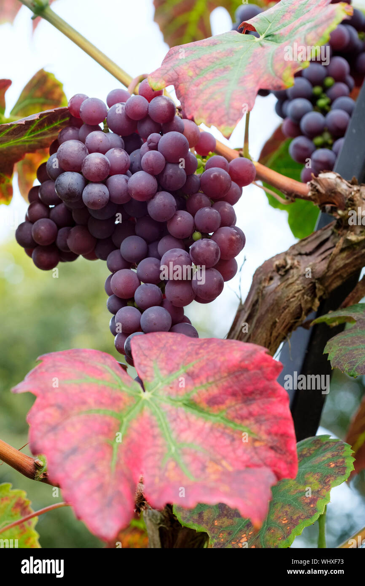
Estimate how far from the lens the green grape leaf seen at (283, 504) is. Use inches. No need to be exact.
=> 17in
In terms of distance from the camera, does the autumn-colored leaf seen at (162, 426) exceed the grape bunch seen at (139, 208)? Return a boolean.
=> false
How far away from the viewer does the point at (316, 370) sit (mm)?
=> 566mm
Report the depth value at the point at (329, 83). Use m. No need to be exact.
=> 0.64m
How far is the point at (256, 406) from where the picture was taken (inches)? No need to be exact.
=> 14in
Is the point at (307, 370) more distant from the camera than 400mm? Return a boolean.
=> true
